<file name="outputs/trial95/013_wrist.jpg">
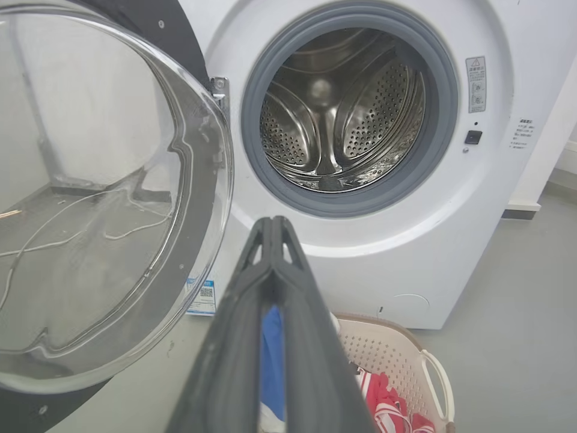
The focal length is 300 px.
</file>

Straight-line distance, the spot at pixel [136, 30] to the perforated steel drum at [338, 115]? Just about 25.6 inches.
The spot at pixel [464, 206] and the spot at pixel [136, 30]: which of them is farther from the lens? The more distant is the spot at pixel [464, 206].
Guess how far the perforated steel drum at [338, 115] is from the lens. Close to 33.0 inches.
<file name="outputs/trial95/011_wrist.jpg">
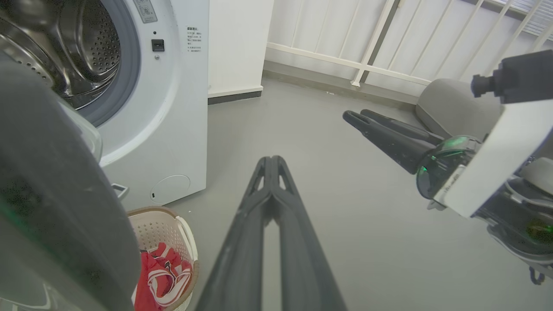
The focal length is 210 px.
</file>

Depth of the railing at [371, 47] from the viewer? I'd estimate 61.5 inches.
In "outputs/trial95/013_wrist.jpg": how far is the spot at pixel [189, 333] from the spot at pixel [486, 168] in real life Around 27.4 inches, point to point.
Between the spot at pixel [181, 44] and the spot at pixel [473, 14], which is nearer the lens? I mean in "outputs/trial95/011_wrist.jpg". The spot at pixel [181, 44] is closer.
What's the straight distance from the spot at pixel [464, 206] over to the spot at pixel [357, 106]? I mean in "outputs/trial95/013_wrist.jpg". Just about 16.8 inches.
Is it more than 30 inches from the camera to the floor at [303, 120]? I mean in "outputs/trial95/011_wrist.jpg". yes
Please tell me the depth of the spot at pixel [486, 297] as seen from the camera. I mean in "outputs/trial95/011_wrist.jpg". It's about 24.5 inches away.
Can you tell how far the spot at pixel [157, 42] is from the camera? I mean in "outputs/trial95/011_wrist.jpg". About 15.9 inches from the camera.
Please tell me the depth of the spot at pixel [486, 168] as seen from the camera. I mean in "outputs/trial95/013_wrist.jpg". About 19.6 inches from the camera.
